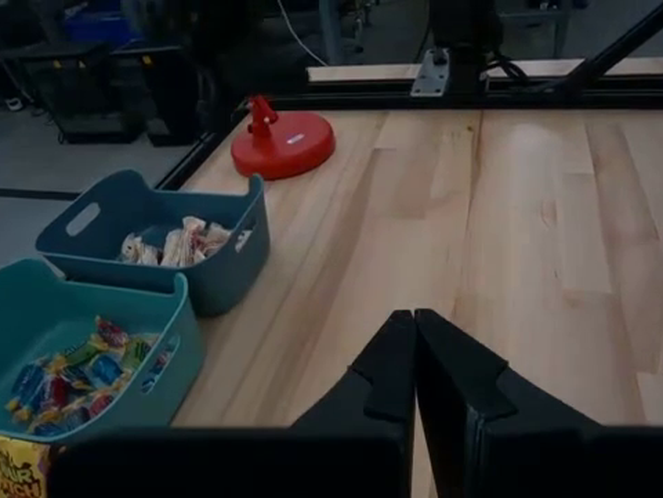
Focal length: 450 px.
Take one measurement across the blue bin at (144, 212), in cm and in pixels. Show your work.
Physical size ≈ 21.4 cm
Edge pixels: (39, 237), (268, 247)
Apparent size = √((268 - 39)² + (247 - 237)²) = 229 px
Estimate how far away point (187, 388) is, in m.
0.36
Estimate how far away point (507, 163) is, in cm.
55.5
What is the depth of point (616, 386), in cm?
32.7
